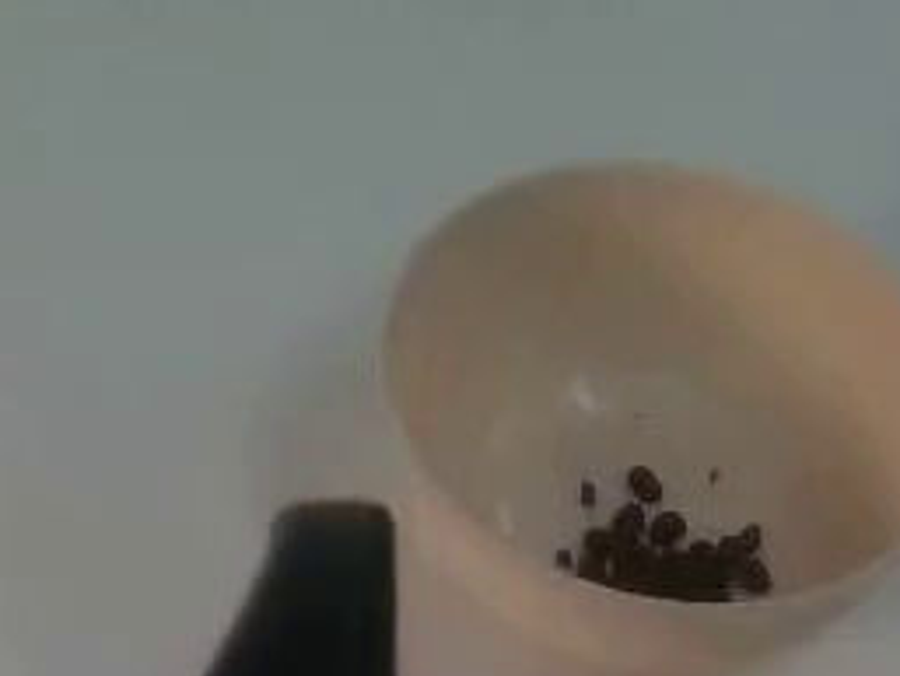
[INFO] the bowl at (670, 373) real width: 14.2 centimetres
